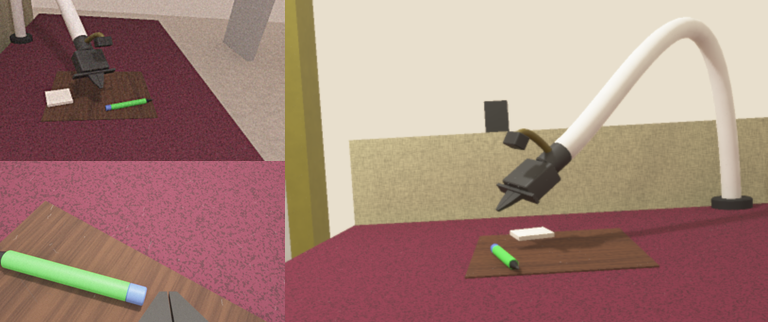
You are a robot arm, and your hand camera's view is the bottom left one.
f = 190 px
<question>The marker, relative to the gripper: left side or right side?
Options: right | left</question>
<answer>left</answer>
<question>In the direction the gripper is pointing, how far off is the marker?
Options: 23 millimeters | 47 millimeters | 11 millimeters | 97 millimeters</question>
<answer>47 millimeters</answer>
